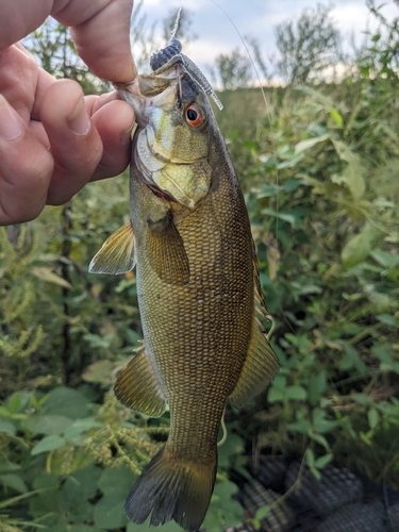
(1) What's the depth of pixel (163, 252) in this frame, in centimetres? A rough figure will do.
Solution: 26
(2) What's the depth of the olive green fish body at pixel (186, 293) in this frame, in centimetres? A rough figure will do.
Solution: 26
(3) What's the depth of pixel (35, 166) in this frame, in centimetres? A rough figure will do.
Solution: 24
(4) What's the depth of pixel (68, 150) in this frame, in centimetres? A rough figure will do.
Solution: 25
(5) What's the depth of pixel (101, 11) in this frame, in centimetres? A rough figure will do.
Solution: 26
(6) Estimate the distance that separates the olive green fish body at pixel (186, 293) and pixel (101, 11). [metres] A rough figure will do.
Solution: 0.13
